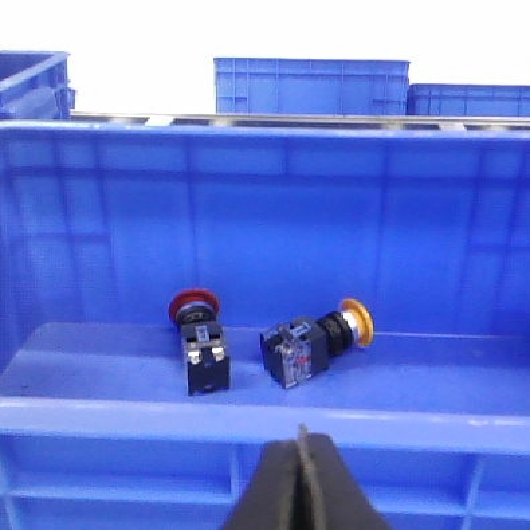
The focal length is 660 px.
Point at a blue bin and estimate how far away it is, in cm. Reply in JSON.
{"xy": [252, 86], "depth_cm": 146.0}
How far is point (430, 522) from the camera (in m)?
0.20
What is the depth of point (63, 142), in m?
0.46
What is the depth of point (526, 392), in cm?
46.5
